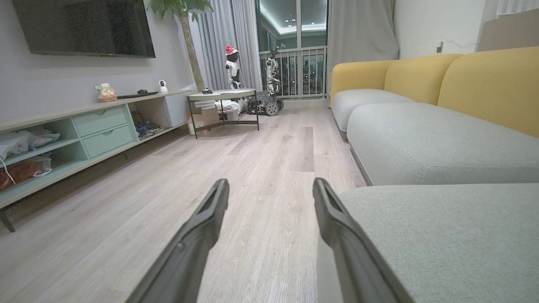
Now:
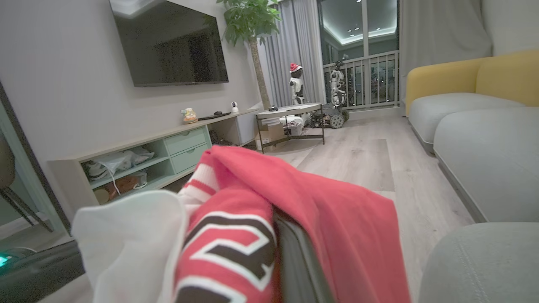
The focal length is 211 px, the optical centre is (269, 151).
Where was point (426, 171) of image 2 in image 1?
[340, 153]
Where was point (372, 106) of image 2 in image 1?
[303, 96]
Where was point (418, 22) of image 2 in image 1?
[344, 22]
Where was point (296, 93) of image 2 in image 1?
[232, 77]
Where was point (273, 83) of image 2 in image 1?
[207, 64]
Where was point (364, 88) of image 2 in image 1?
[297, 78]
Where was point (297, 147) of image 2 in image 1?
[232, 132]
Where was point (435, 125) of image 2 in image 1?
[348, 115]
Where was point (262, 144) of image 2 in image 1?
[196, 129]
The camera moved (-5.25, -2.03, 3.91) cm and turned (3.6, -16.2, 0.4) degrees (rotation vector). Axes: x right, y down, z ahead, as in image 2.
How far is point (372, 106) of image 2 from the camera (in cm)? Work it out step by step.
In image 1: (303, 96)
Lens distortion: small
Without the rotation = (303, 96) rotated by (-3.6, 16.2, -0.4) degrees = (368, 105)
Parallax in x = 368 − 372 = -4 px, too small to triangulate
Depth ≈ 361.6 cm
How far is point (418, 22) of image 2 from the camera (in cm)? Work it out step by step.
In image 1: (344, 22)
Lens distortion: small
Without the rotation = (344, 22) rotated by (-3.6, 16.2, -0.4) degrees = (415, 21)
Parallax in x = 415 − 418 = -3 px, too small to triangulate
Depth ≈ 281.4 cm
